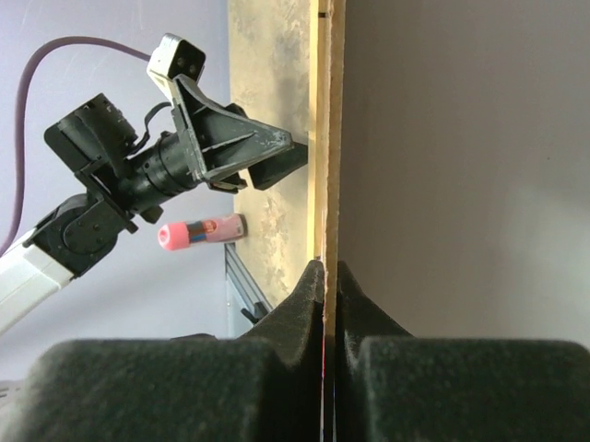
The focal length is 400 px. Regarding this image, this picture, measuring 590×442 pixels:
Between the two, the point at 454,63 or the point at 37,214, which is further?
the point at 37,214

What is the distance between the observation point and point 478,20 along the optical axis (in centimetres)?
20.3

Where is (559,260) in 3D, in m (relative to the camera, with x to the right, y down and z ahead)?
(0.126, 0.019, 0.178)

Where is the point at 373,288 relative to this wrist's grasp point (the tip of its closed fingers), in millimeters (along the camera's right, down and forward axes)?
(54, 39, 181)

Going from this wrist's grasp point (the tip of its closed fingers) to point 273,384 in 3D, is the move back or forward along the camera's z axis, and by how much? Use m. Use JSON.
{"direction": "back", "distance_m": 0.110}

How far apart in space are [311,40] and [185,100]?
0.421 ft

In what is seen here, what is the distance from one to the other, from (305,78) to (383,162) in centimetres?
15.3

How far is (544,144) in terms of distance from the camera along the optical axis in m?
0.178

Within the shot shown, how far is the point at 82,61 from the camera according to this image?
0.606 metres

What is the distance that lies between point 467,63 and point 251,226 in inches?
18.66

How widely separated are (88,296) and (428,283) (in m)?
0.675

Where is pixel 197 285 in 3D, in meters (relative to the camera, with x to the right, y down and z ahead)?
(-0.195, 0.132, 0.830)

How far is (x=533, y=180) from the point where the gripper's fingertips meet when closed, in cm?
11.7

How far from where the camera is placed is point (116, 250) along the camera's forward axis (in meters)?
0.742

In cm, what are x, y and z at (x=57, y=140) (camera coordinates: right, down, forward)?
(-22.1, -7.5, 39.5)

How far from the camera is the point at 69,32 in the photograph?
23.15 inches

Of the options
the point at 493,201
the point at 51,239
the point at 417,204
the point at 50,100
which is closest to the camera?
the point at 493,201

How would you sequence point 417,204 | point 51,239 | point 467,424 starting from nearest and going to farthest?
point 467,424 → point 417,204 → point 51,239

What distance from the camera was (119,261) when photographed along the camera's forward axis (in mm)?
751

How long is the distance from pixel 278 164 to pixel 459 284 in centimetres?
23.7

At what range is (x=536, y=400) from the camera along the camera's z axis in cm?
2.9

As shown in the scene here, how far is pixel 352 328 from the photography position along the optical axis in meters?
0.083

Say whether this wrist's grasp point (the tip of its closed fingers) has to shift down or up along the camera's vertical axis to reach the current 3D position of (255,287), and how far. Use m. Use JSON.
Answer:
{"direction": "down", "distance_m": 0.093}

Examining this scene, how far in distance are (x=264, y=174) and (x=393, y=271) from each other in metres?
0.186

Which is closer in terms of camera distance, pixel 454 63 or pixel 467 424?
pixel 467 424

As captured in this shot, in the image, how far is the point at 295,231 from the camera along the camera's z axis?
1.583 ft

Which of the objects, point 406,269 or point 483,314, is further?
point 406,269
